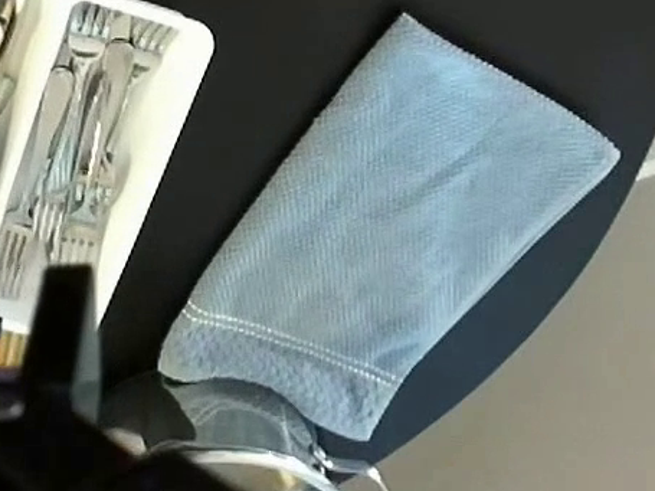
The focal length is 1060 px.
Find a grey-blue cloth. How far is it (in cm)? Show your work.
Position in the image: (438, 166)
Edge pixels: (271, 387), (513, 79)
Size in pixels = √((513 − 271)² + (387 − 79)²) = 392 px
Physical size ≈ 30.7 cm
Depth = focal length × physical size / size in pixels = 1060 × 30.7 / 392 = 83.0 cm
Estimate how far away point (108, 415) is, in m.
0.88
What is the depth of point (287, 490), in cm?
80.5
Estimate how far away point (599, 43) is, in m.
0.75
